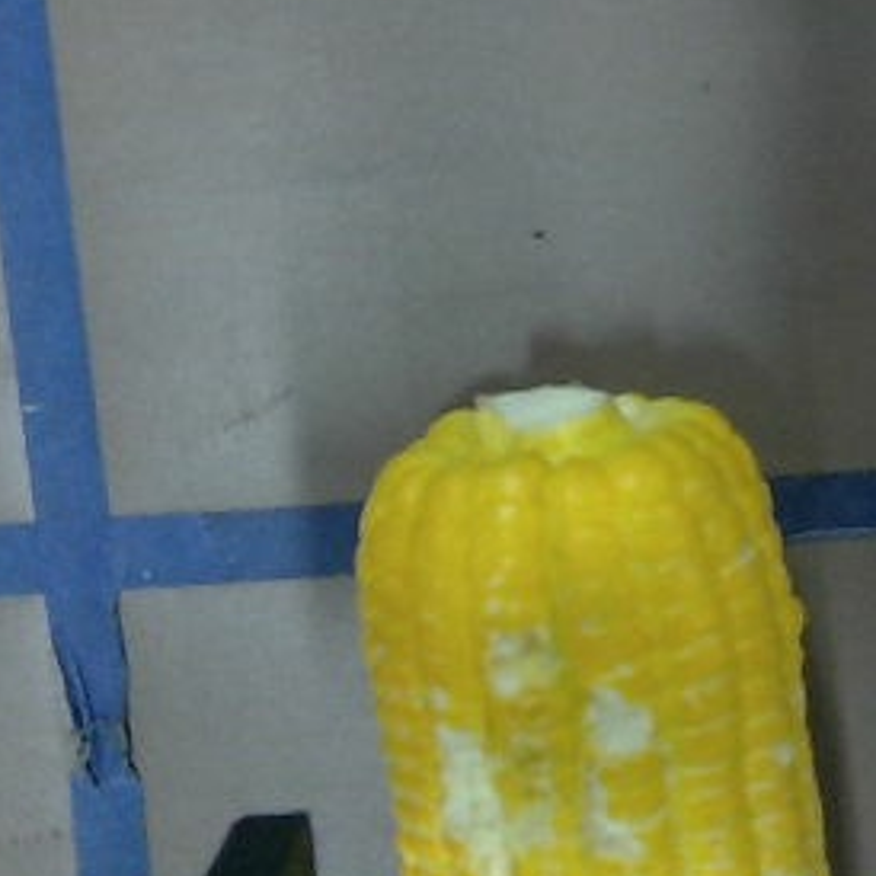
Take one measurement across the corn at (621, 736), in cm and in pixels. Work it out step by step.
Actual size ≈ 4.7 cm
Endpoints: (389, 766), (805, 714)
Size in pixels = √((805 − 389)² + (766 − 714)²) = 419 px
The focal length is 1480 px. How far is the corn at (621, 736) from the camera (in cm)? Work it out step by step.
Distance from the camera = focal length × actual size ÷ size in pixels = 1480 × 4.7 ÷ 419 = 16.6 cm
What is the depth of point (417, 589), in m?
0.160
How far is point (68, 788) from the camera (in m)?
0.205
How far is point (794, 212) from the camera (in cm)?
19.7
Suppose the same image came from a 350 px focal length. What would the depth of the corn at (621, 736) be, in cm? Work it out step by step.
Distance from the camera = focal length × actual size ÷ size in pixels = 350 × 4.7 ÷ 419 = 3.9 cm
